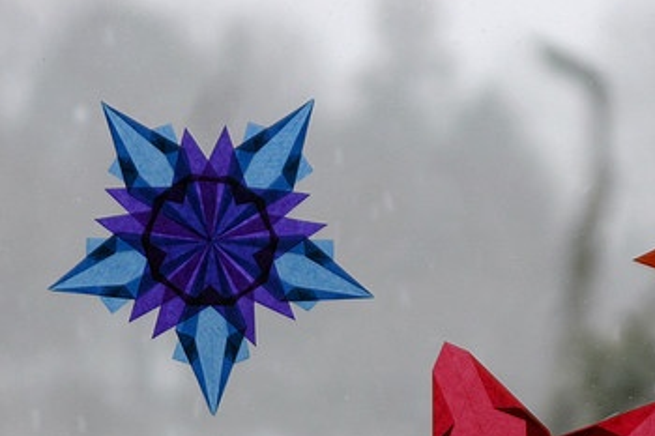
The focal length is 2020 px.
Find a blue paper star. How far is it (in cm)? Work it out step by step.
Location: (208, 240)
Edges: (107, 105), (253, 341)
Size in the image = sqrt((253 - 107)^2 + (341 - 105)^2) = 278 px
Real size ≈ 11.0 cm
Depth = focal length * real size / size in the image = 2020 * 11.0 / 278 = 79.9 cm
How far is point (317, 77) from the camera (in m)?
0.81
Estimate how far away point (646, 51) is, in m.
0.82
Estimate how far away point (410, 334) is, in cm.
80.8
